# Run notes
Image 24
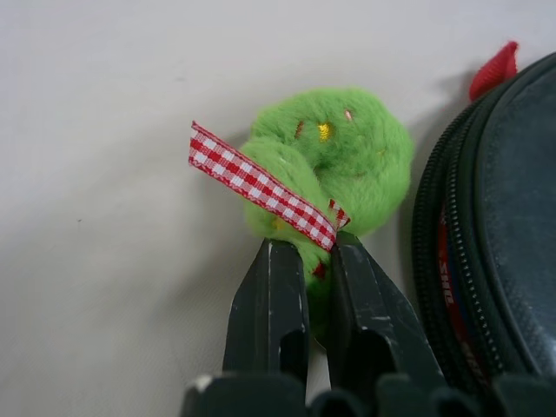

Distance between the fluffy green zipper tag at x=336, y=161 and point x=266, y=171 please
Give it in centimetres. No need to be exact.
3
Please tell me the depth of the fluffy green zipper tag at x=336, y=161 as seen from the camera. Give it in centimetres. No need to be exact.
10
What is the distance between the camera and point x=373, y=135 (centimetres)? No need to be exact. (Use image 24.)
10
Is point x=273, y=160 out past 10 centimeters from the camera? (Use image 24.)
no
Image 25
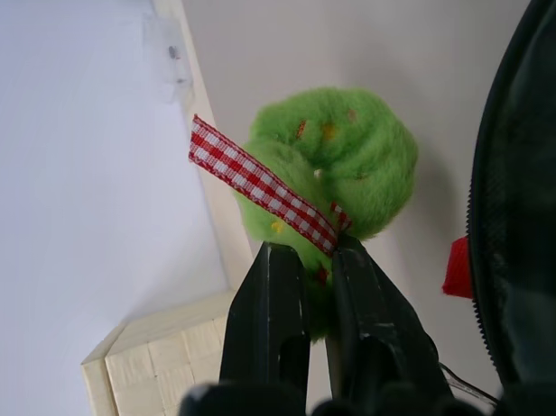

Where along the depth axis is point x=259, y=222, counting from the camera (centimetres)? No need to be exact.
8
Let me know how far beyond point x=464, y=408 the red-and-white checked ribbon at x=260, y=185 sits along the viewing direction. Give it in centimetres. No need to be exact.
2
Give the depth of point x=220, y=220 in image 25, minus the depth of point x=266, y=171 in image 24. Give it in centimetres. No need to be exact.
50
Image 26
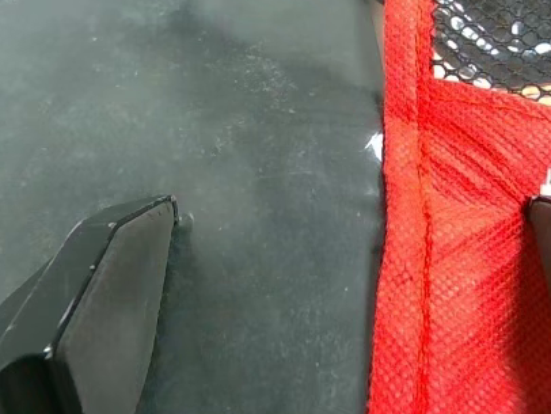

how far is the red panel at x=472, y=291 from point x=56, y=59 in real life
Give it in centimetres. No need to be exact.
11
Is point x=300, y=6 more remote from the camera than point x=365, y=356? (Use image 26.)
yes
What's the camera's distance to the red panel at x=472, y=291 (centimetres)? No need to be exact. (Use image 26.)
10
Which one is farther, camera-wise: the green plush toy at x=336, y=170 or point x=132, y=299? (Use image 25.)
point x=132, y=299
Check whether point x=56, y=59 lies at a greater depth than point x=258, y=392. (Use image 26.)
yes
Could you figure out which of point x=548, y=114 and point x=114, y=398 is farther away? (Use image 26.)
point x=548, y=114
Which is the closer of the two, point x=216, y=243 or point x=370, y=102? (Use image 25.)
point x=370, y=102
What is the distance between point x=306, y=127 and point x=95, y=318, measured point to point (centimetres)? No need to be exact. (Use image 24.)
8
